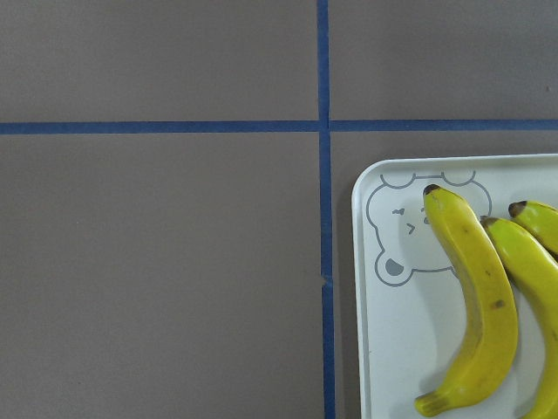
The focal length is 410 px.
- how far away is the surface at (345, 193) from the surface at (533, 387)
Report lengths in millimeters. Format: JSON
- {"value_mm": 242}
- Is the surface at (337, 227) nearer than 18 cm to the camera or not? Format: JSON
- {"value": false}
